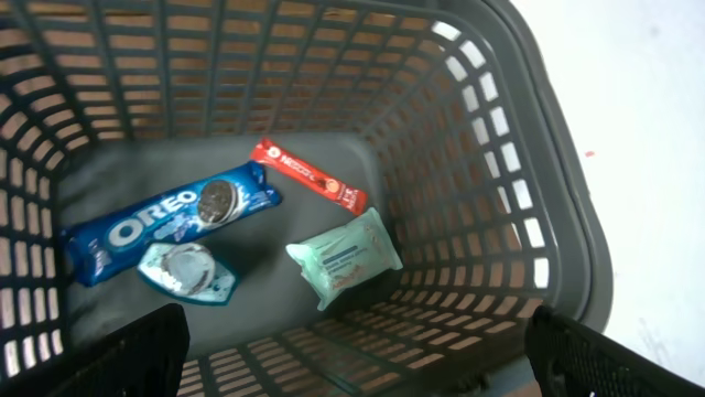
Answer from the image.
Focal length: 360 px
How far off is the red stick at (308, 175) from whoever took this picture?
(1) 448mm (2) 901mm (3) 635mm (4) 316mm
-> 1
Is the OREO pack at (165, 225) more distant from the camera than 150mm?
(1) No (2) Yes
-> 2
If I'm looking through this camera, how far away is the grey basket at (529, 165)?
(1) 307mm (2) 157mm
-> 1
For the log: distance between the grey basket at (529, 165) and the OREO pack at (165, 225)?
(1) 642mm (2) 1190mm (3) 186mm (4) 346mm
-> 4
